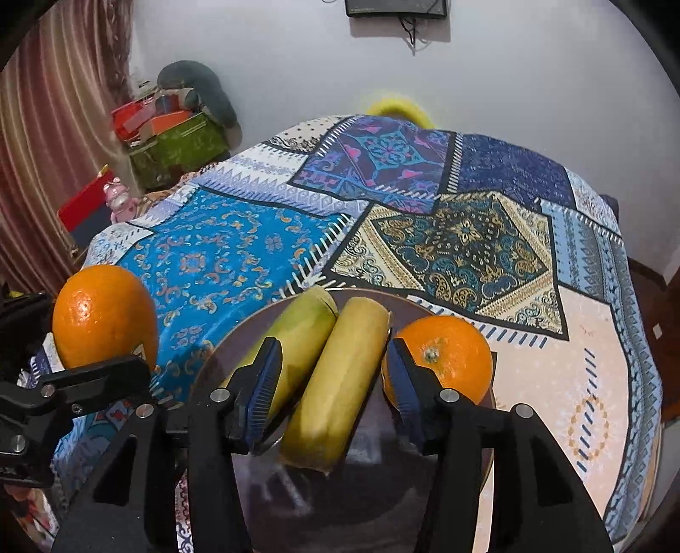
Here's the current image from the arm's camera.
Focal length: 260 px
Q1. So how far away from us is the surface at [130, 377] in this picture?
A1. It's roughly 3.1 inches from the lens.

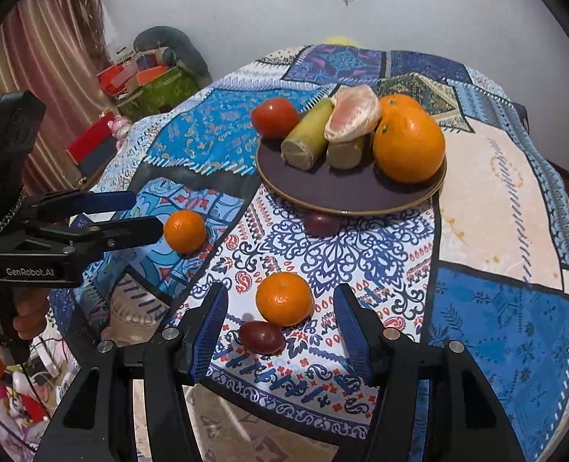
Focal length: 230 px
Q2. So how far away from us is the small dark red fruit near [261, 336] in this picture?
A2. It's roughly 4.9 inches from the lens.

